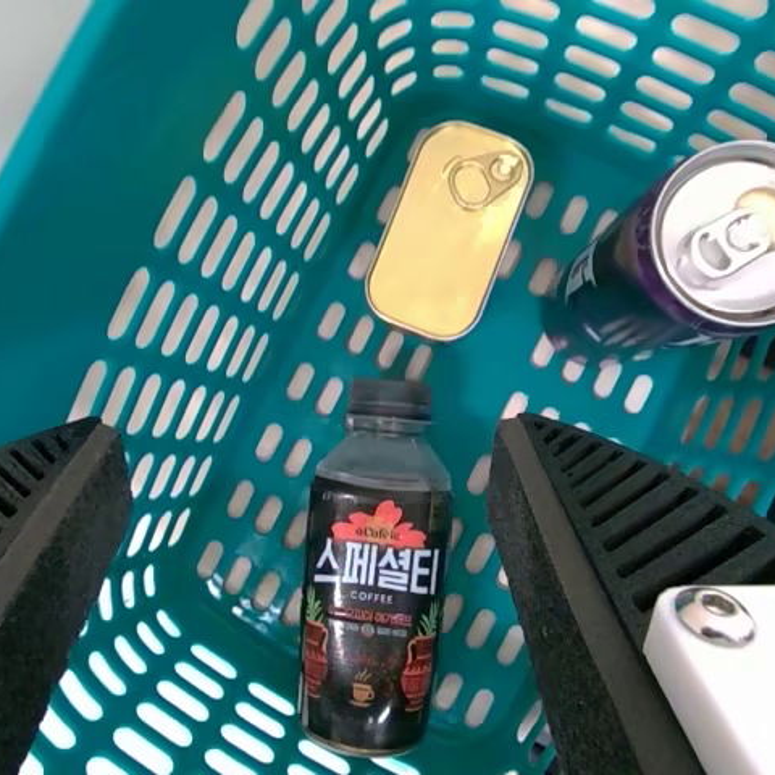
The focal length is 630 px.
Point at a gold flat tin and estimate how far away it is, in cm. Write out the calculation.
Pixel: (449, 231)
Edges: (411, 333), (485, 128)
Apparent size = sqrt((485 - 411)^2 + (333 - 128)^2) = 218 px
Real size: about 10.2 cm
Distance from the camera = focal length * real size / apparent size = 630 * 10.2 / 218 = 29.5 cm
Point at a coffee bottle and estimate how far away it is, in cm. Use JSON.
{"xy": [375, 606], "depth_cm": 26.6}
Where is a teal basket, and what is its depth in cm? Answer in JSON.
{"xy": [160, 121], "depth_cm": 17.9}
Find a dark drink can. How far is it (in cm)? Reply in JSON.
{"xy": [709, 260], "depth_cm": 18.4}
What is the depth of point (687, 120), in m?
0.280
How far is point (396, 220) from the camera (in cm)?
29.7
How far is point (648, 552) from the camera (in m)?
0.082
